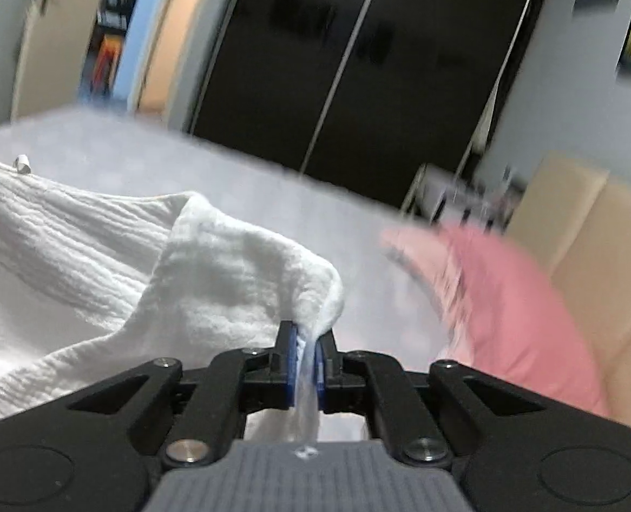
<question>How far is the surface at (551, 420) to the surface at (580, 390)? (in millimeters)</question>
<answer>Roughly 863 mm in a straight line.</answer>
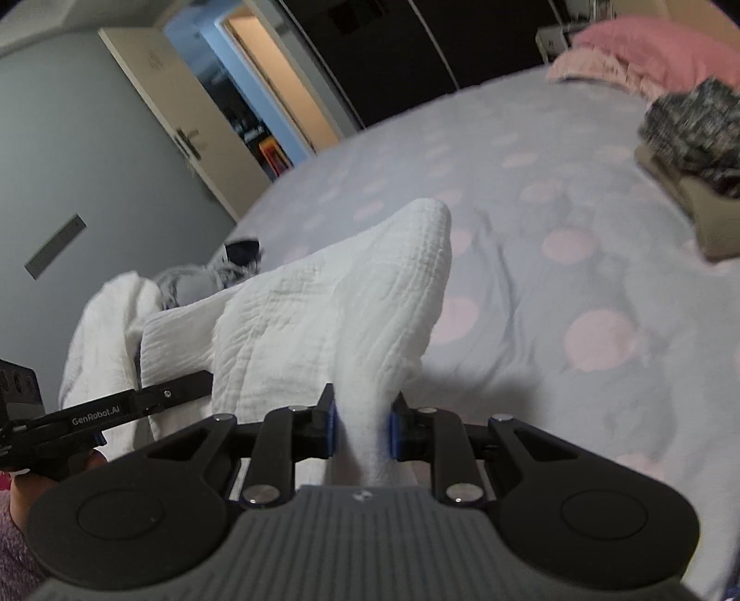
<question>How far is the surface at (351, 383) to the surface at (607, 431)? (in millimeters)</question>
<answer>Roughly 219 mm in a straight line.</answer>
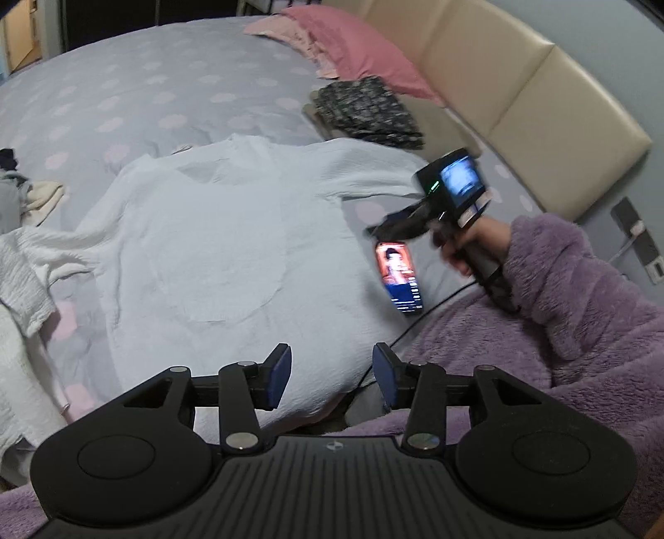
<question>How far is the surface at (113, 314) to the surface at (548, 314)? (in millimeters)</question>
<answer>Roughly 585 mm in a straight line.</answer>
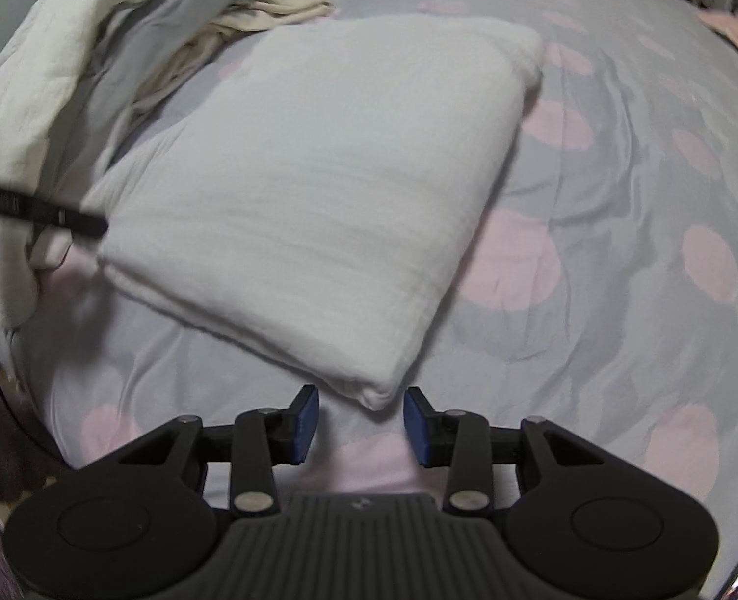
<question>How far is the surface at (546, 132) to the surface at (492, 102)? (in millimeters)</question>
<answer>Roughly 78 mm in a straight line.</answer>
